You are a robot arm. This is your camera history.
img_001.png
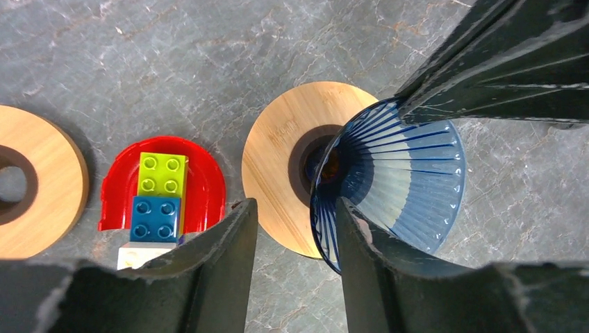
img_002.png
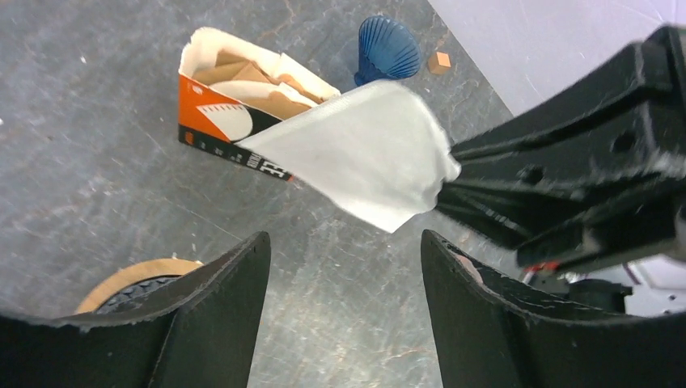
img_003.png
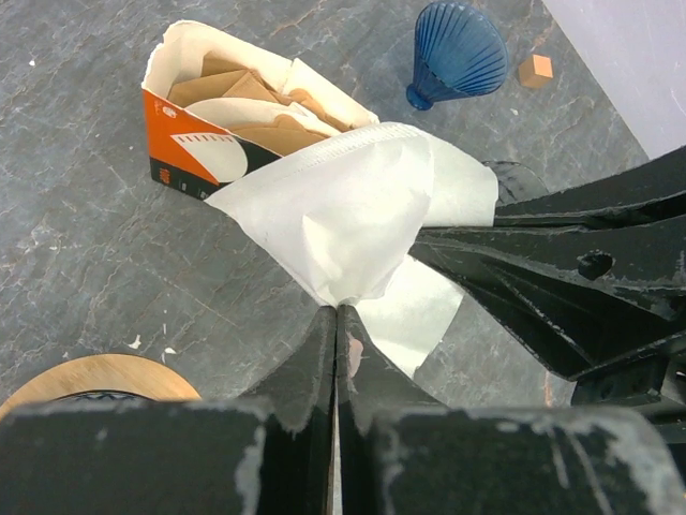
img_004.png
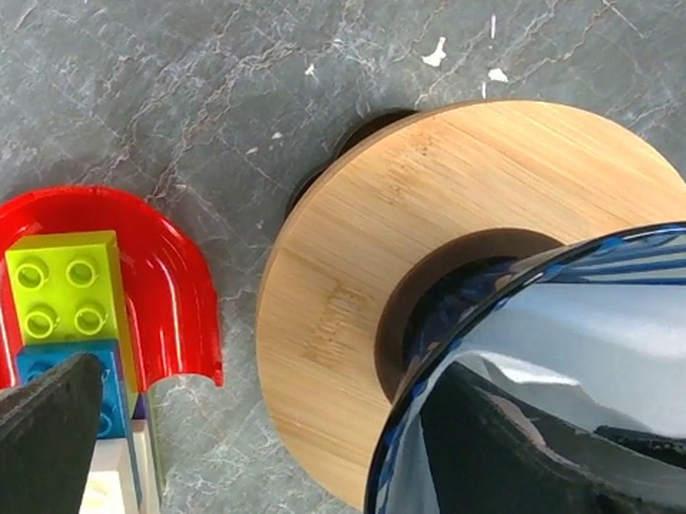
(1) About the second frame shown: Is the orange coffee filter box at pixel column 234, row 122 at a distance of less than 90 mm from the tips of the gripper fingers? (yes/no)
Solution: no
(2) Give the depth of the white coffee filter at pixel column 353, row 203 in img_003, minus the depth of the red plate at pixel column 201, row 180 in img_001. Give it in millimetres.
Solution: -103 mm
